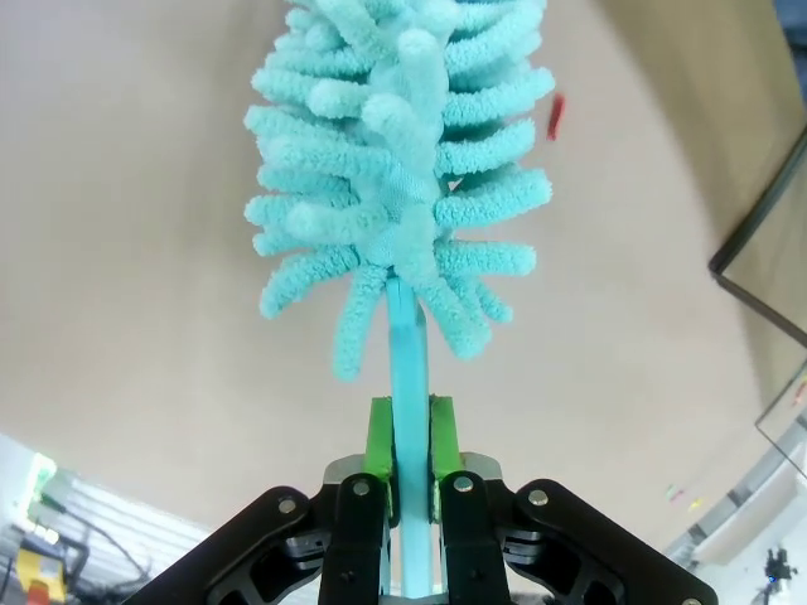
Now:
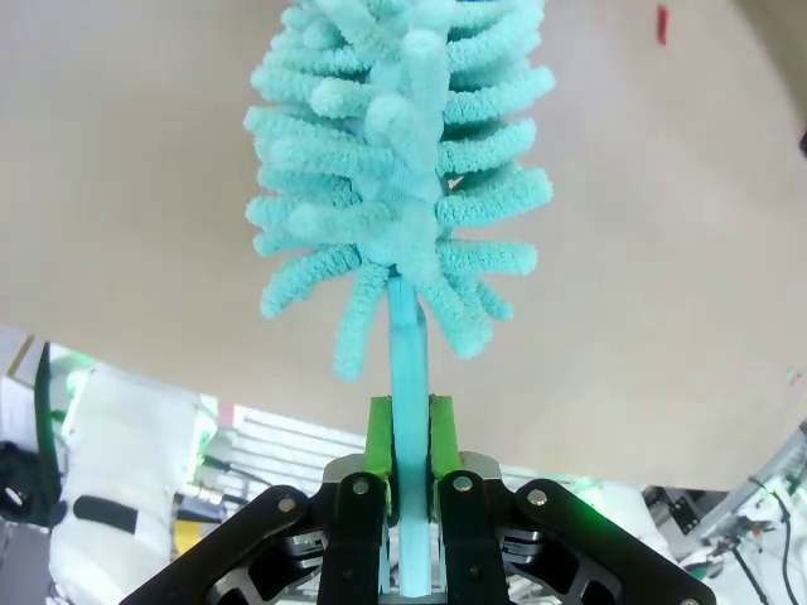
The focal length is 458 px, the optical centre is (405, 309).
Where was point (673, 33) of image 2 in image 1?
[570, 127]
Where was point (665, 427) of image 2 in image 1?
hidden
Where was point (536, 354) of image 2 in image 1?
hidden
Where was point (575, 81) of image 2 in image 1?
hidden
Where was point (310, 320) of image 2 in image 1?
[116, 390]
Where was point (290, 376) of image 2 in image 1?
[98, 441]
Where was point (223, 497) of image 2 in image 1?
[59, 538]
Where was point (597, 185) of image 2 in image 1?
hidden
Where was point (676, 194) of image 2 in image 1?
[545, 309]
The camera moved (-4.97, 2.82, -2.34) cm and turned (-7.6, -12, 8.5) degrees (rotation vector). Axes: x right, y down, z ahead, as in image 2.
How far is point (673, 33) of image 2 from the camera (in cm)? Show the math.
In image 1: (570, 127)
Lens distortion: too large to triangulate
Depth ~ 20.8 cm
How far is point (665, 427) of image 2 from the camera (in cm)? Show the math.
In image 1: hidden, so can't triangulate
Depth ~ 45.6 cm
